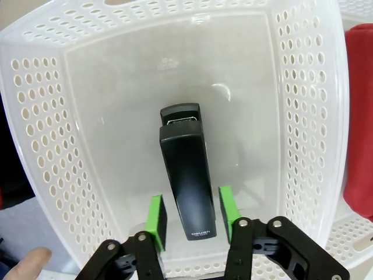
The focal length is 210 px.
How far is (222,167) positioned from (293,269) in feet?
0.40

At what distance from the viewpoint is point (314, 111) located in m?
0.13

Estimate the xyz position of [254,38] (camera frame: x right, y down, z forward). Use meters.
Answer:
(0.056, -0.087, 0.155)

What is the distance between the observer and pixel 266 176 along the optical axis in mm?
198

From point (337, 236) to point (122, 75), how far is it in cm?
31.0

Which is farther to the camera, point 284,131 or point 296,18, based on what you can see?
point 284,131

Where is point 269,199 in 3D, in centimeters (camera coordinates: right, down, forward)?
(8.7, 6.0, 20.7)

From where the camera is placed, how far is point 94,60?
6.23 inches

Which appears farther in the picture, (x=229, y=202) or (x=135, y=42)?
(x=135, y=42)

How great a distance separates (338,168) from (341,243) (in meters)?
0.16

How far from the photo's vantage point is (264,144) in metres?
0.19

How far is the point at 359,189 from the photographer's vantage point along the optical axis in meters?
0.17

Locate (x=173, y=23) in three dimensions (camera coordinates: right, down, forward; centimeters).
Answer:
(-1.1, -9.5, 15.0)

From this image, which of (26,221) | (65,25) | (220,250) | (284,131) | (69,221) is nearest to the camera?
(65,25)

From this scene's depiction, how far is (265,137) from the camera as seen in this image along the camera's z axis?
0.603 feet

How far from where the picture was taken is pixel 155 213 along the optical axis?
12.4cm

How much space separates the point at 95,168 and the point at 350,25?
300 millimetres

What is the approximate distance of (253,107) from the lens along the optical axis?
0.573 feet

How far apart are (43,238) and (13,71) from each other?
1.86m

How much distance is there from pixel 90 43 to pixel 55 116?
6.7 cm

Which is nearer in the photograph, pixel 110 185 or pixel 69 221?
pixel 69 221

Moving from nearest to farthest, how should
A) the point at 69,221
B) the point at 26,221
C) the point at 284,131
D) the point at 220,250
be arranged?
1. the point at 69,221
2. the point at 284,131
3. the point at 220,250
4. the point at 26,221

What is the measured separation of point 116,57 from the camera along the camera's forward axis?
15.8 centimetres
